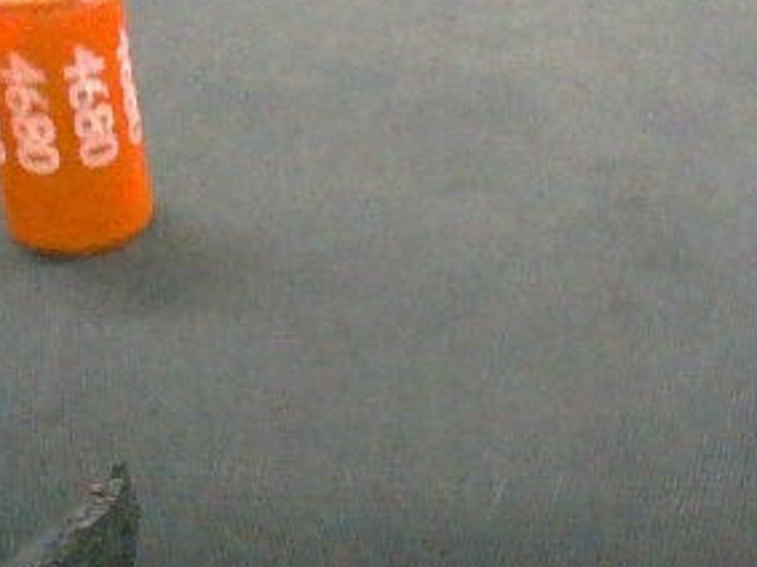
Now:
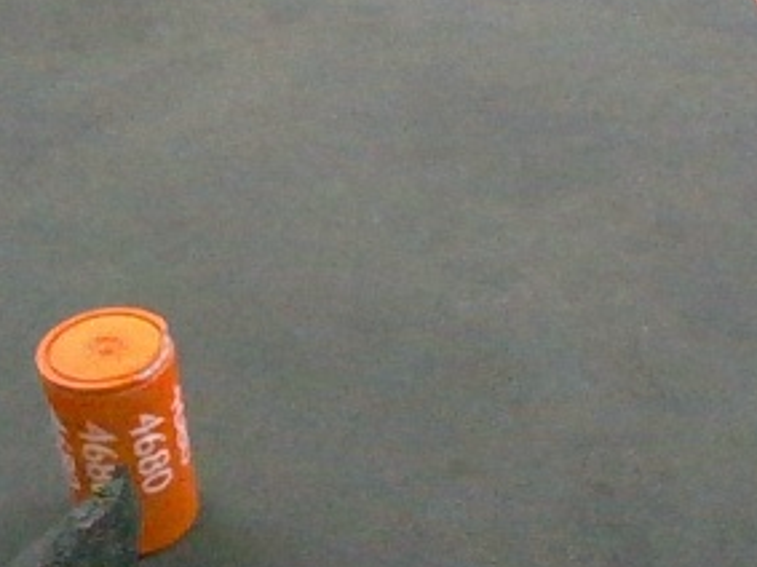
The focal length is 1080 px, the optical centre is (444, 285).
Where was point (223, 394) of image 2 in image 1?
[188, 126]
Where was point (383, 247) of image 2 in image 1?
[375, 21]
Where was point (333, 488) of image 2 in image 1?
[313, 199]
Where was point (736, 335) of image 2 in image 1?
out of view
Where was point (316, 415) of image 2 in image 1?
[296, 143]
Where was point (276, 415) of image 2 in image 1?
[249, 143]
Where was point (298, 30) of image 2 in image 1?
out of view
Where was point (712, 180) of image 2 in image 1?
out of view
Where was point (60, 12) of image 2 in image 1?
out of view
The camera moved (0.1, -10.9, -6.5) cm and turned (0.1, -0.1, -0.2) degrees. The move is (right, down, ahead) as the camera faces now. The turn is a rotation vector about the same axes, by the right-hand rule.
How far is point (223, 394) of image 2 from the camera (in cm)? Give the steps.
Match in image 1: (188, 126)
Lens distortion: small
Corrected for the turn = (188, 126) rotated by (-0.1, 0.1, 0.2) degrees = (191, 127)
Disparity in y = 127 − 394 = -267 px
Pixels from centre = 127 − 285 = -158 px
Depth = (focal length × move down − pixels from centre × move ahead) / disparity = (1080 × (-10.9) − (-158) × (-6.5)) / (-267) = (-11772 − 1027) / (-267) = -12799 / (-267) = 47.9 cm
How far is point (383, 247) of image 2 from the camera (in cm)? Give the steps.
Match in image 1: (375, 21)
Lens distortion: small
Corrected for the turn = (375, 21) rotated by (-0.1, 0.1, 0.2) degrees = (378, 23)
Disparity in y = 23 − 247 = -224 px
Pixels from centre = 23 − 285 = -262 px
Depth = (focal length × move down − pixels from centre × move ahead) / disparity = (1080 × (-10.9) − (-262) × (-6.5)) / (-224) = (-11772 − 1703) / (-224) = -13475 / (-224) = 60.2 cm
